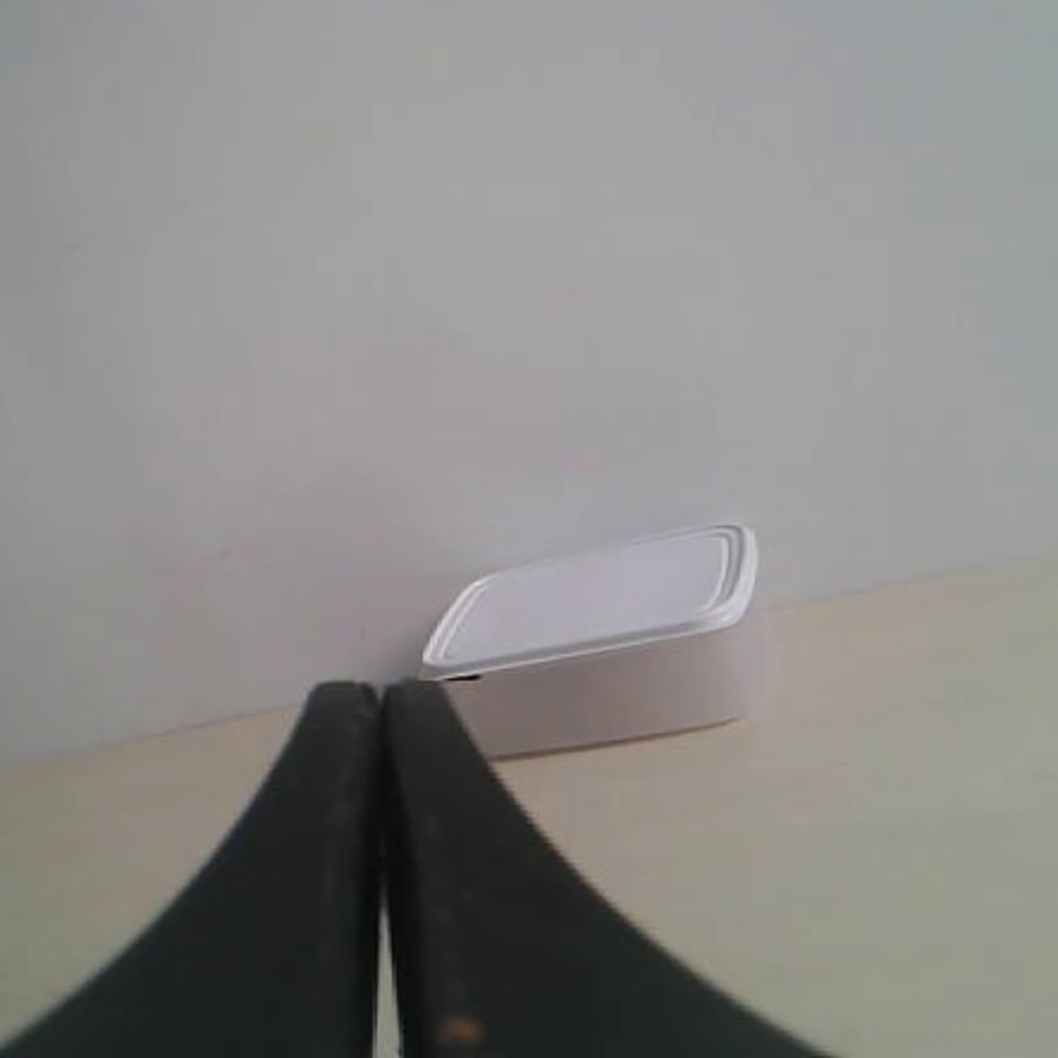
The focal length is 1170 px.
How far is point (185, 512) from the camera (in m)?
0.856
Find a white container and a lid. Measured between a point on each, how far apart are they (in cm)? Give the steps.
White container: pixel (624, 641), depth ≈ 63.6 cm
Lid: pixel (672, 586), depth ≈ 67.5 cm
Gap across the image ≈ 4.3 cm
Depth gap = 67.5 - 63.6 = 3.9 cm
Total distance = sqrt(gap across the image^2 + depth gap^2) = sqrt(4.3^2 + 3.9^2) = 5.8 cm
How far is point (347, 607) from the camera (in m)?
0.850
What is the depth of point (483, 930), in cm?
7.4
